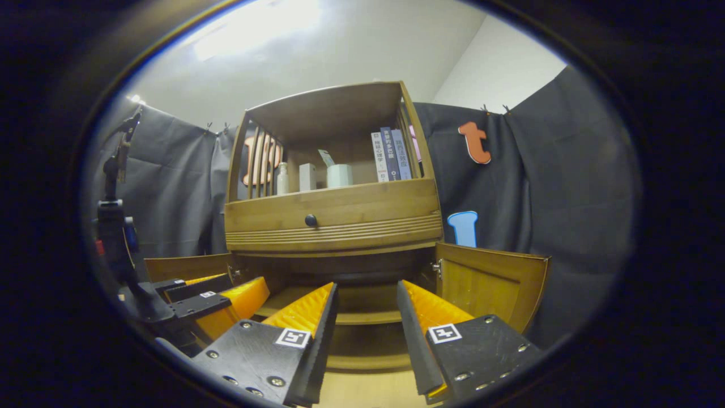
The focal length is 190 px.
Q1. Tell me the distance from the camera to the spot at pixel (339, 169). A rough figure will do.
A1. About 52 centimetres

Q2. How far does the spot at pixel (388, 246) lie from the point of view of this shot? A rough figure will do.
A2. About 36 centimetres

Q3. depth of the spot at pixel (268, 237)
A rough figure will do.
A3. About 35 centimetres

Q4. Based on this photo, what's the distance between the spot at pixel (427, 170) and the spot at pixel (405, 144)? A rough figure will do.
A4. About 29 centimetres

Q5. By what amount is the spot at pixel (440, 124) deeper than the spot at pixel (427, 170)? A rough figure will do.
A5. About 45 centimetres

Q6. distance from the spot at pixel (339, 169) to the spot at pixel (268, 237)? A rough figure will do.
A6. About 30 centimetres

Q7. Camera-to-spot at pixel (405, 144) range? A rough figure will do.
A7. About 63 centimetres

